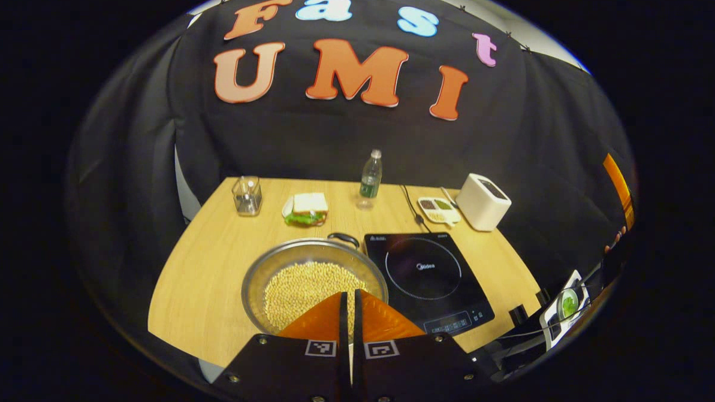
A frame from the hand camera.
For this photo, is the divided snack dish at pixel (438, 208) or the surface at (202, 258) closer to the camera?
the surface at (202, 258)
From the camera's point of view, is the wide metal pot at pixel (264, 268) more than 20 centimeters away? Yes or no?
yes
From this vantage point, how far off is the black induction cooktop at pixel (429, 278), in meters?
0.352 meters
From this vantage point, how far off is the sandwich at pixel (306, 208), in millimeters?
526 millimeters
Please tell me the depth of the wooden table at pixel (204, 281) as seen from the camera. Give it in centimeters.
28.6 centimeters
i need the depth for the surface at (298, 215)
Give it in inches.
20.4 inches
